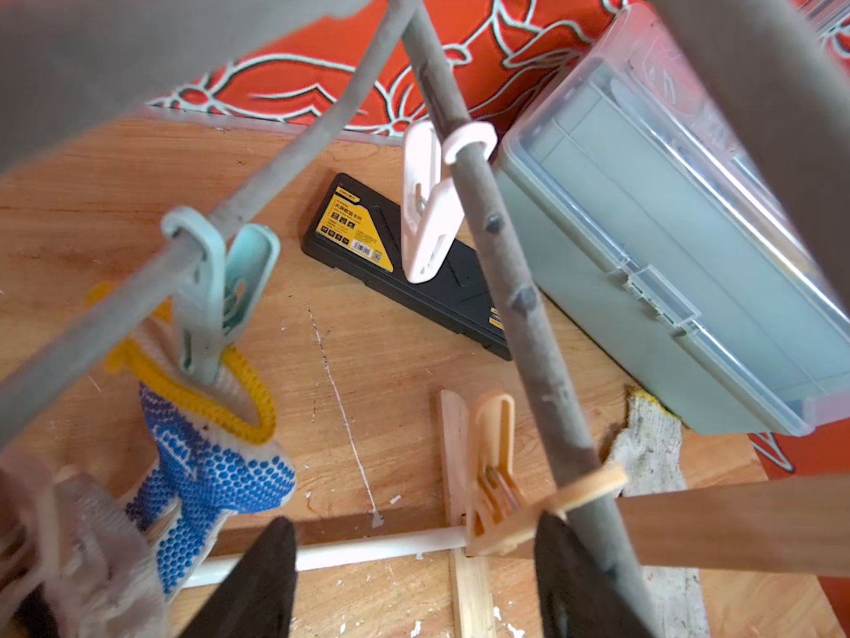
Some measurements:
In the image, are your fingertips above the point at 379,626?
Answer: yes
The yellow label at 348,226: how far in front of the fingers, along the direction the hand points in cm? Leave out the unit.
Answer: 32.1
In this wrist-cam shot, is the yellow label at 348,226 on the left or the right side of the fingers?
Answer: left
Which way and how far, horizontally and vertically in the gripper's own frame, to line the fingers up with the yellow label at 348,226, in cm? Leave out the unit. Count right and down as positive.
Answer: -5.9, 3.6
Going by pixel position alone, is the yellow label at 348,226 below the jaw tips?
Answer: no
